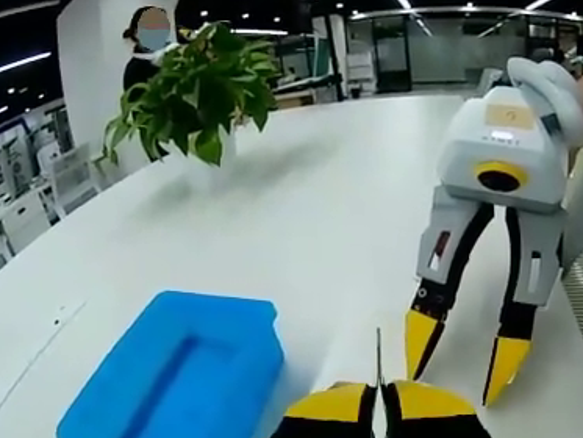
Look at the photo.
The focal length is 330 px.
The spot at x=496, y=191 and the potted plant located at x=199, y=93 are 54.5 cm apart.
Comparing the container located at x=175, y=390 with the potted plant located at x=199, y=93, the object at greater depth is the potted plant.
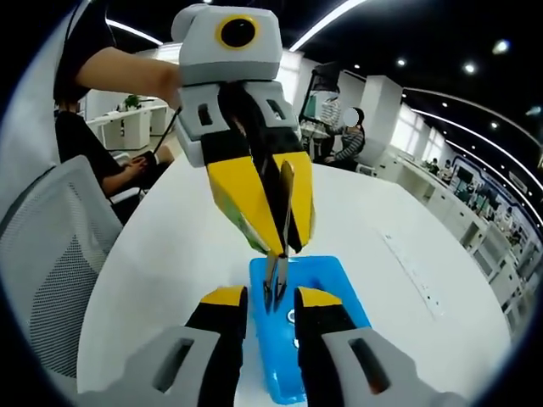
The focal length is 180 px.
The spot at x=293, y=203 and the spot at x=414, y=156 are 639.8 cm apart.
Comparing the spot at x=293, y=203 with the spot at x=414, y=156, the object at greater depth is the spot at x=414, y=156.
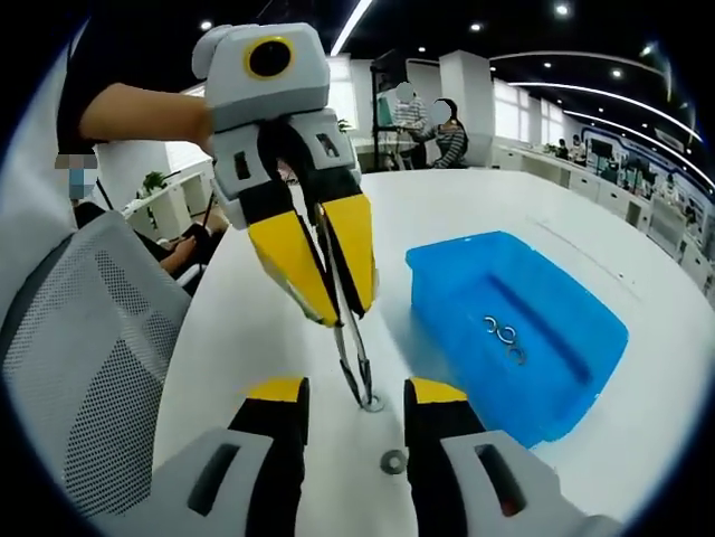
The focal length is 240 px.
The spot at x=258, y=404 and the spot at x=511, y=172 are 110.0 cm apart.
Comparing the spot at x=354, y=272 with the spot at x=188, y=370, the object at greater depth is the spot at x=188, y=370.
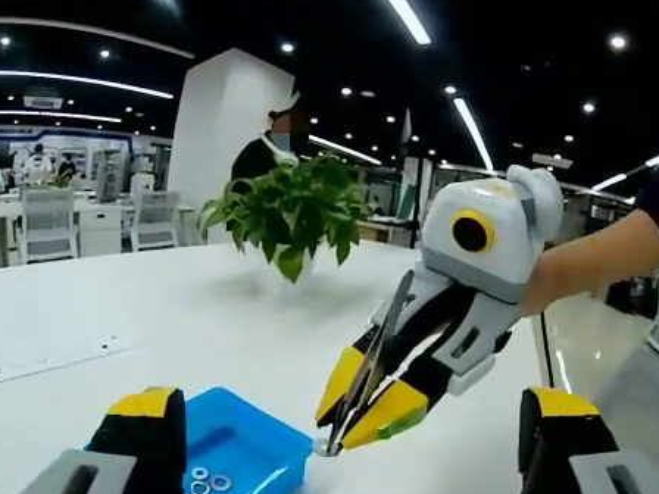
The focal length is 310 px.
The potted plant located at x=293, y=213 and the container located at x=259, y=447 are 43.3 cm apart.
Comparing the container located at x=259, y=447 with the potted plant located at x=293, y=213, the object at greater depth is the potted plant.
